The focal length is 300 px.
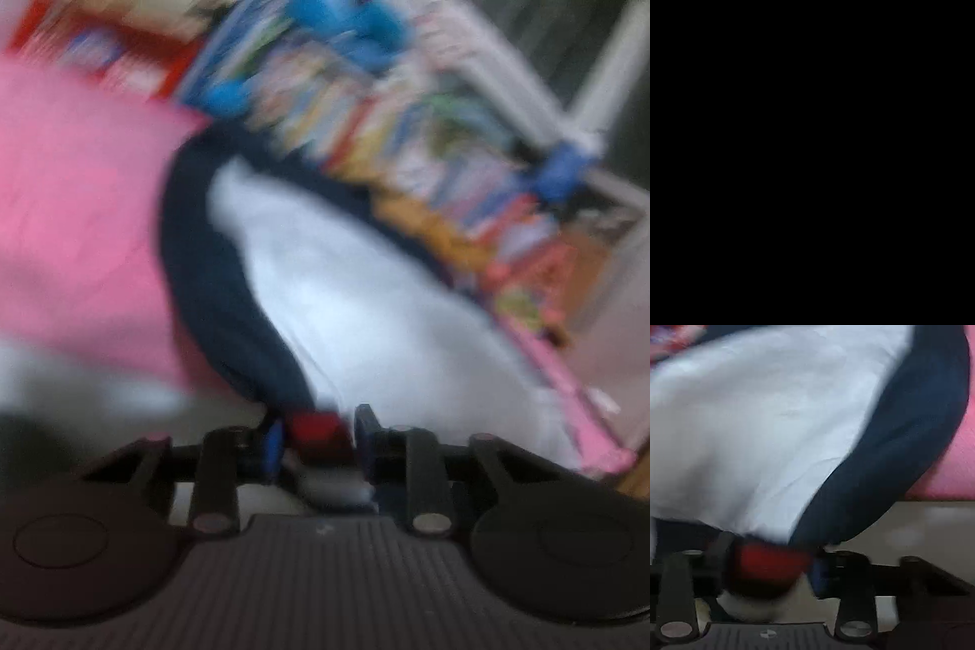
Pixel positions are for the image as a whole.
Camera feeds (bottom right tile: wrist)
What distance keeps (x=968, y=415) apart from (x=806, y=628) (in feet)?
0.341

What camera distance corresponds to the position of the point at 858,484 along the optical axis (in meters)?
0.111

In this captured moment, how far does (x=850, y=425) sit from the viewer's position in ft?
0.411

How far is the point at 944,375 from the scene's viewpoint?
122 mm

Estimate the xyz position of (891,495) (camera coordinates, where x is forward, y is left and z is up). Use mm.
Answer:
(114, -30, -3)

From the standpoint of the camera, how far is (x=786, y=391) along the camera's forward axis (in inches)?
5.94

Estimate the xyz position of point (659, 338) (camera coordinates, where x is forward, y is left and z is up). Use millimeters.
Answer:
(745, 438, 438)

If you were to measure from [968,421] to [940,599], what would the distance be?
7.7cm

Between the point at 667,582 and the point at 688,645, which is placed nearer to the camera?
the point at 688,645

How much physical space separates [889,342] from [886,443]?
9.3 centimetres

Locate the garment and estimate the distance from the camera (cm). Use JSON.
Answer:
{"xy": [744, 414], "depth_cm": 15.2}

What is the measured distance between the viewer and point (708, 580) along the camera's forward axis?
0.087 m

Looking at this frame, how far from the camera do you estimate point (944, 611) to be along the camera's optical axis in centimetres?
6.5

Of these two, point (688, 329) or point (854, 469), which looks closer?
point (854, 469)

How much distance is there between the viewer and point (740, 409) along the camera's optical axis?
154 mm

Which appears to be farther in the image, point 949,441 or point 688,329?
point 688,329

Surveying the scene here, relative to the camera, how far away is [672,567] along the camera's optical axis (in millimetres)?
82

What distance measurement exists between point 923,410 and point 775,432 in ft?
0.224
